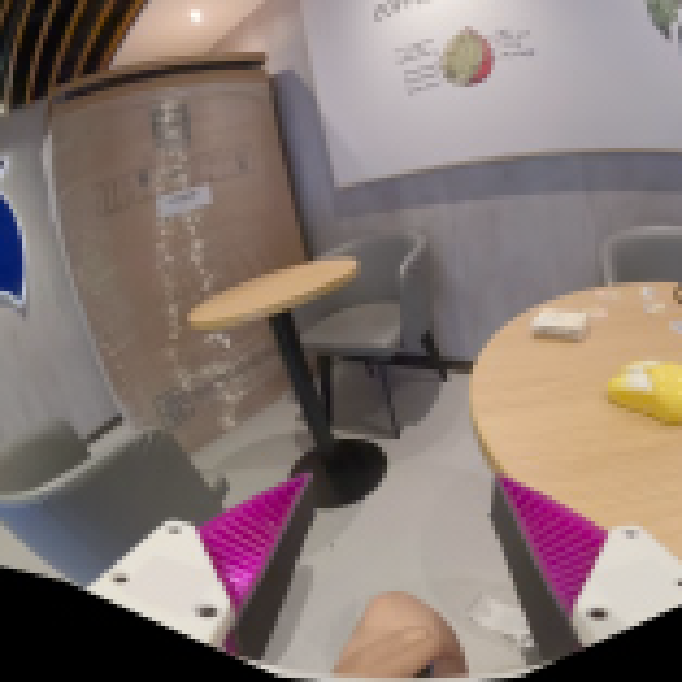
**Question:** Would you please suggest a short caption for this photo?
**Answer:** Gripper view of a café seating corner

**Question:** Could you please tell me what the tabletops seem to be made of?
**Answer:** Light wood or wood-look laminate

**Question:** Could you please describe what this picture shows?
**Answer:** A gripper with two magenta ridged fingers is held in a café-like seating area with round tables, grey chairs, a large brown panel and a poster on the wall.

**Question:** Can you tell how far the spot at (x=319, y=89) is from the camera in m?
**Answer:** 1.63 m

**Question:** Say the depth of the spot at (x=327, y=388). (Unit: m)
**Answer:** 1.78 m

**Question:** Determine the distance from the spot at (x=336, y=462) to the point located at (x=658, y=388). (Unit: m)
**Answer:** 1.40 m

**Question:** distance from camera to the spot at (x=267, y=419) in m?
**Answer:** 2.11 m

